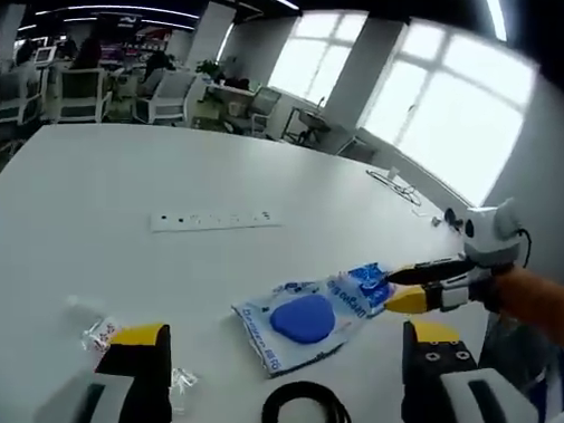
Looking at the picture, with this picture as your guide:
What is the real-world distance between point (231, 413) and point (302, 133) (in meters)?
3.120

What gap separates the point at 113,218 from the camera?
34.1cm

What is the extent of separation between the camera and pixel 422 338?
0.269 feet

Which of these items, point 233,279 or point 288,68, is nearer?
point 233,279

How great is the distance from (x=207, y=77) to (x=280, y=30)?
2341mm

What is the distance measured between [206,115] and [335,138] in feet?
9.287

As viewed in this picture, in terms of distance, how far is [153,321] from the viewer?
236 mm

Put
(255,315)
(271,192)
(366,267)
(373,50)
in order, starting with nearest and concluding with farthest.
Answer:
(255,315) → (366,267) → (271,192) → (373,50)

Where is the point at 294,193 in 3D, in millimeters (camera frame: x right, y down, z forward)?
(36, -53, 696)

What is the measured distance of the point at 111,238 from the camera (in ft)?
1.004

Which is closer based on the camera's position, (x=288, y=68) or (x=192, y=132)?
(x=192, y=132)

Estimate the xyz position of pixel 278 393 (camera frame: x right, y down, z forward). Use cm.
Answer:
(-0.5, 21.0, 21.3)

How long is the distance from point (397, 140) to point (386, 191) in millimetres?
1506

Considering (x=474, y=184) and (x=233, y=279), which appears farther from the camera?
(x=474, y=184)

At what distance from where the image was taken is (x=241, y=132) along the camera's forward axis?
2801mm

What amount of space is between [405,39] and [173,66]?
2690 millimetres

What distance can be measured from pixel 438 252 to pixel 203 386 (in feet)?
3.022

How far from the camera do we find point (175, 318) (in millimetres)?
254

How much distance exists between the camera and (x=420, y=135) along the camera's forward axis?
2.110m

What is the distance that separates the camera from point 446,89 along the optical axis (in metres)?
1.787

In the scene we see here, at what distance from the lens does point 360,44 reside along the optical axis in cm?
246.6

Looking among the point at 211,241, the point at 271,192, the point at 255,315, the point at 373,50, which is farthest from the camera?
the point at 373,50

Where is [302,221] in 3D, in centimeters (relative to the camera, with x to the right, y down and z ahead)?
(4.9, 2.4, 57.7)
